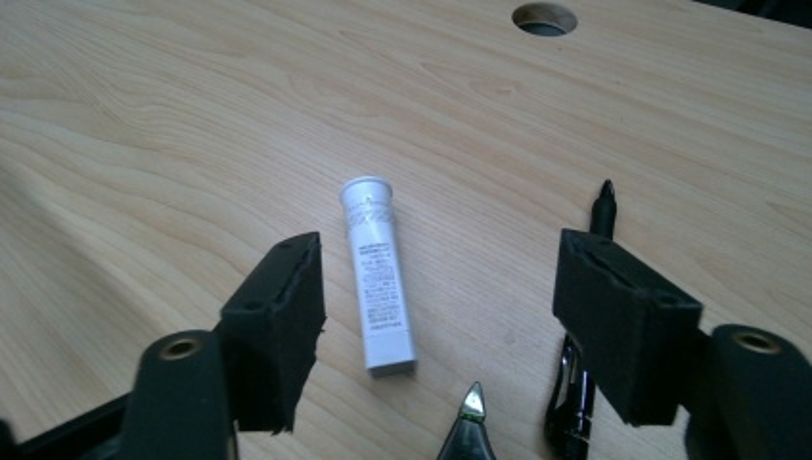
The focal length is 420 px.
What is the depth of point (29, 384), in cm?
17.3
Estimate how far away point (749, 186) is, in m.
0.223
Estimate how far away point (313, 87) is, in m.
0.279
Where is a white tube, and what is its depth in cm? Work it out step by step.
Position in the image: (389, 359)
Edge pixels: (356, 278), (398, 272)
Size in the image = sqrt((398 - 356)^2 + (278 - 272)^2) = 42 px
Physical size ≈ 1.7 cm
Distance from the camera = focal length * physical size / size in the image = 420 * 1.7 / 42 = 17.0 cm
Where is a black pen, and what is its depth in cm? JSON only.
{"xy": [567, 420], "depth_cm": 15.6}
